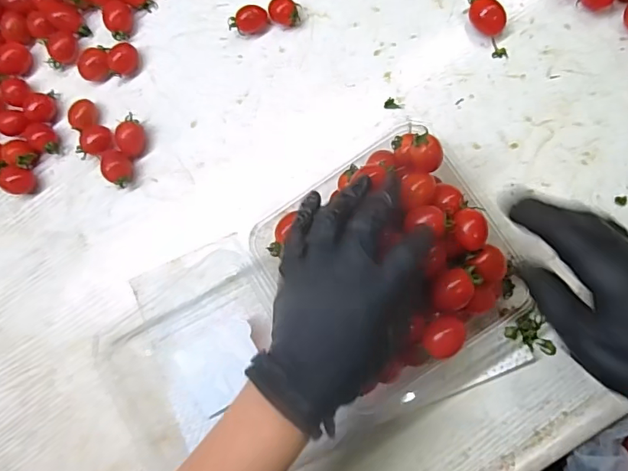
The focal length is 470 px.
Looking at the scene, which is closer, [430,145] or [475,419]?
[430,145]

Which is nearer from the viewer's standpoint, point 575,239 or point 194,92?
point 575,239

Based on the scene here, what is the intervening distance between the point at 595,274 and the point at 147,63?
421 mm

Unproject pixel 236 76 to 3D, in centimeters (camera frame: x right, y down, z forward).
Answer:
(-7.2, -15.1, 43.9)

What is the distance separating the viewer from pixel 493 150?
395 mm

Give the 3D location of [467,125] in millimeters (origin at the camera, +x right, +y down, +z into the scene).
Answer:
(135, -97, 399)

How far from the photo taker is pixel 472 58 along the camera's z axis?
40.3 cm

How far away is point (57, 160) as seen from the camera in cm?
47.0

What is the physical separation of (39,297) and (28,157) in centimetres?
13.1

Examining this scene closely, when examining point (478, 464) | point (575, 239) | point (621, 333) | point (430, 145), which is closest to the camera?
point (621, 333)

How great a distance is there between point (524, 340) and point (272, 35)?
0.349m

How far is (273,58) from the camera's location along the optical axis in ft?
1.428

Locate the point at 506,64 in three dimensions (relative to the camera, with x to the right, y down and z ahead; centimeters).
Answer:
(17.2, -15.3, 39.6)

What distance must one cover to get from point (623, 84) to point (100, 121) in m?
0.474

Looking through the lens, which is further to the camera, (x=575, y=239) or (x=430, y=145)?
(x=430, y=145)

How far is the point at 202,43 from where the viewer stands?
0.447 metres

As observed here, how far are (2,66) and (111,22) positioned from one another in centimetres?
11.3

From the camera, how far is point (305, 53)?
43.0 cm

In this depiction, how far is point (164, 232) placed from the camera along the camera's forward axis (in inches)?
17.46

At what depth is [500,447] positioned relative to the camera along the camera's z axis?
14.99 inches

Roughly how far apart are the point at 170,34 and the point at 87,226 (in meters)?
0.200

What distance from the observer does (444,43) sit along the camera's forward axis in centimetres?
40.8

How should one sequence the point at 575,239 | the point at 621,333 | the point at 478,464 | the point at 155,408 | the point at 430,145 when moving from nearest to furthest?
1. the point at 621,333
2. the point at 575,239
3. the point at 430,145
4. the point at 478,464
5. the point at 155,408
